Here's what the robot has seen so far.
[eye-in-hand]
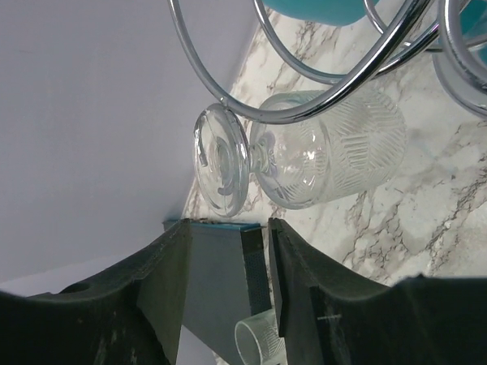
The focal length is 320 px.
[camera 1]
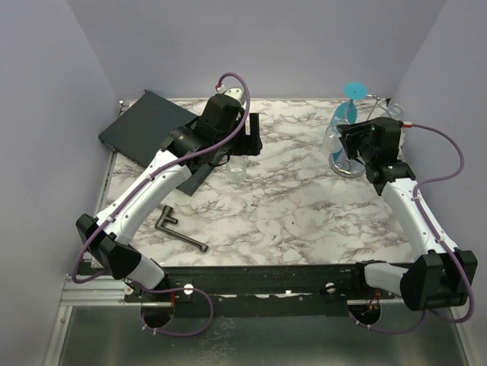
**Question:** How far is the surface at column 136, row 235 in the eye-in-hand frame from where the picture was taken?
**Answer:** Looks like 0.935 metres.

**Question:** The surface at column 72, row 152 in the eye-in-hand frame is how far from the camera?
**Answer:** Roughly 0.586 metres.

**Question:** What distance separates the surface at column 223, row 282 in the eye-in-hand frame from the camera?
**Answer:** It's 0.623 metres away.

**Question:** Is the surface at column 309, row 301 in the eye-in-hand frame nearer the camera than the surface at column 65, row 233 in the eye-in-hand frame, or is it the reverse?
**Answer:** Should be the surface at column 309, row 301 in the eye-in-hand frame.

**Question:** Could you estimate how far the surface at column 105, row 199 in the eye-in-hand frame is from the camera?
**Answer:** The camera is 0.735 metres from the surface at column 105, row 199 in the eye-in-hand frame.

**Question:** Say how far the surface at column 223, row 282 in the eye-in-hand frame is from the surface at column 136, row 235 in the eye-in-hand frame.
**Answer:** Somewhere around 0.418 metres.

